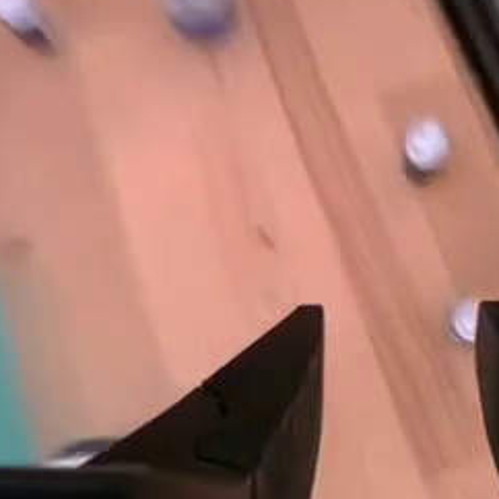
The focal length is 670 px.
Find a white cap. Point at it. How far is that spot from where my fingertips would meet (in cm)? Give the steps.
Where the fingertips would meet: at (408, 336), depth ≈ 11.0 cm
White cap: at (425, 137), depth ≈ 29.9 cm
Ahead = object depth - fingertip depth = 29.9 - 11.0 = 18.9 cm
Right of the fingertips ≈ 2.5 cm
Down from the fingertips ≈ -5.6 cm
Total distance = sqrt(ahead^2 + right^2 + down^2) = sqrt(18.9^2 + 2.5^2 + (-5.6)^2) = 19.9 cm
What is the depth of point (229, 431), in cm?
6.3
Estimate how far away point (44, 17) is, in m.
0.352
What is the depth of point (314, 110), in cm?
33.8
